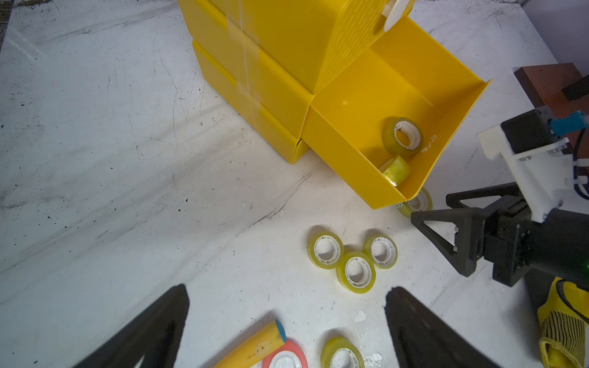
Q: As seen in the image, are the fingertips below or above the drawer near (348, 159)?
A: below
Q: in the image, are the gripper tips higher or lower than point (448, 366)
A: higher
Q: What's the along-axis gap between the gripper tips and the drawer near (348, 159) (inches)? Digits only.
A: 5
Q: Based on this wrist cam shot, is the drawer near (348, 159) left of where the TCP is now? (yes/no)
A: no
